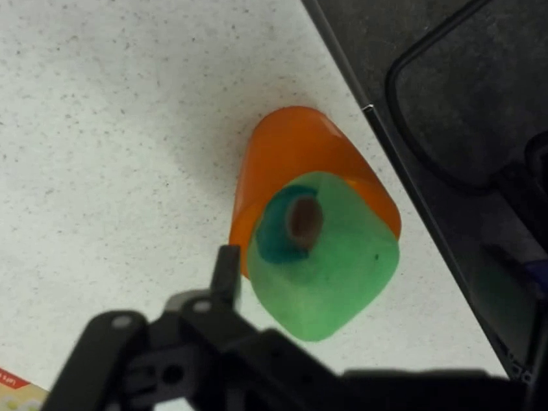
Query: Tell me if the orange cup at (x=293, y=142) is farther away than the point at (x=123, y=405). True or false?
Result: true
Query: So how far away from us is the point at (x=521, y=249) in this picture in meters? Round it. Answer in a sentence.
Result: Relative to the camera, the point at (x=521, y=249) sits at a depth of 1.62 m.
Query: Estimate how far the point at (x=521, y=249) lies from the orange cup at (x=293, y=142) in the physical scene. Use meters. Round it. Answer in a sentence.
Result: In the real scene, the orange cup at (x=293, y=142) and the point at (x=521, y=249) are separated by 1.64 m, point to point.
